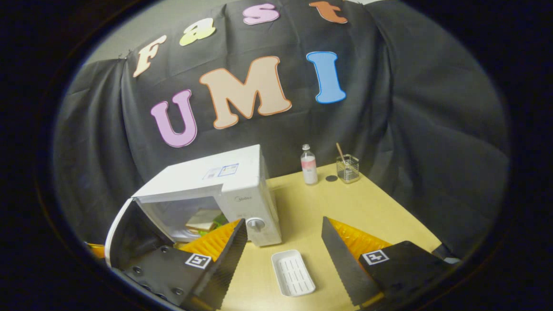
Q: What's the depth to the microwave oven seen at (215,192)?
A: 30.5 centimetres
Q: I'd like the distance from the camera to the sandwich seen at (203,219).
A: 40.5 centimetres
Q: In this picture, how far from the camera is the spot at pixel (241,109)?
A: 64.1 centimetres
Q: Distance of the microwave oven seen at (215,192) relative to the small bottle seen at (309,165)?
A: 40.0 centimetres
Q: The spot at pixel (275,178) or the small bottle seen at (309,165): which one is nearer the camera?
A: the small bottle seen at (309,165)
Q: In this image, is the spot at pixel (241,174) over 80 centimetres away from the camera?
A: no
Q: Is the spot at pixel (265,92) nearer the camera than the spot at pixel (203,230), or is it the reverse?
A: the spot at pixel (203,230)
